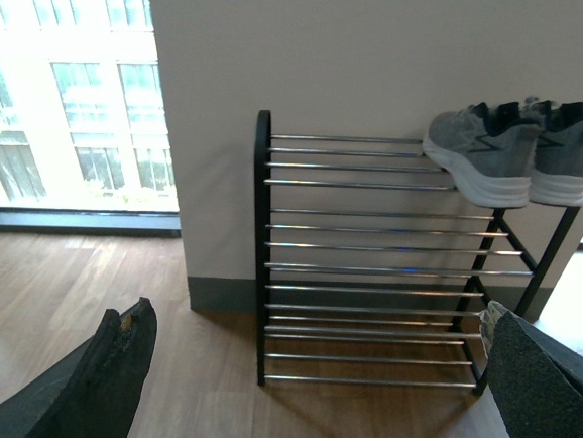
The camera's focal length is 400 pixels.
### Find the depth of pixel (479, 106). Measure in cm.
Around 52.8 centimeters.

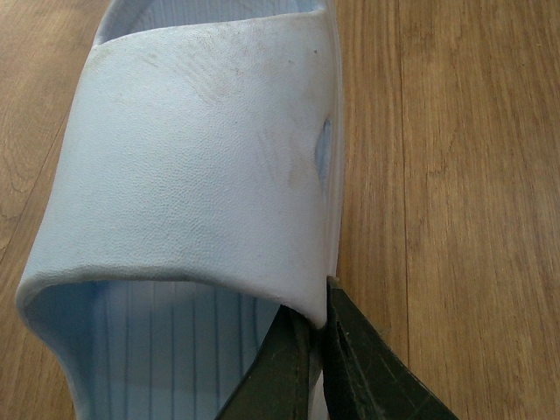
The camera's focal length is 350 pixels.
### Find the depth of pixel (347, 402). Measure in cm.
Around 6.6 centimeters.

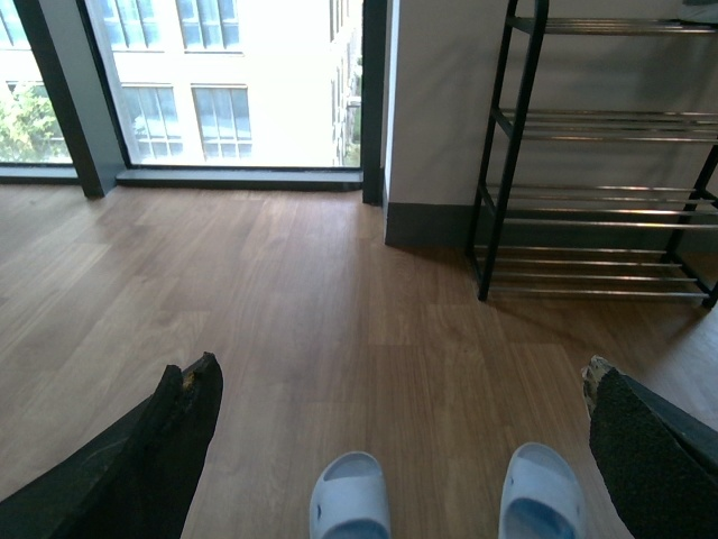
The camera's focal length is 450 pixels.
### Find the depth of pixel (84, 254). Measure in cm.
Around 111.9 centimeters.

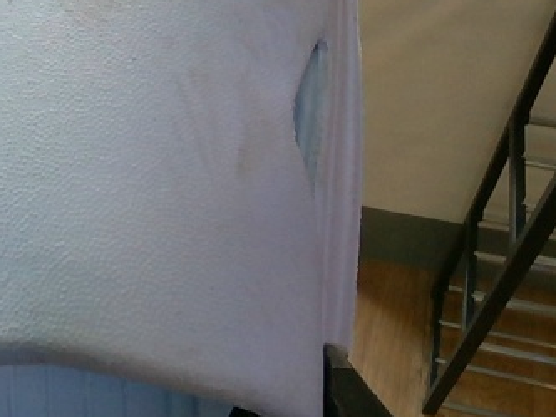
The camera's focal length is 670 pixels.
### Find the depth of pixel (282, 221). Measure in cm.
Around 8.2 centimeters.

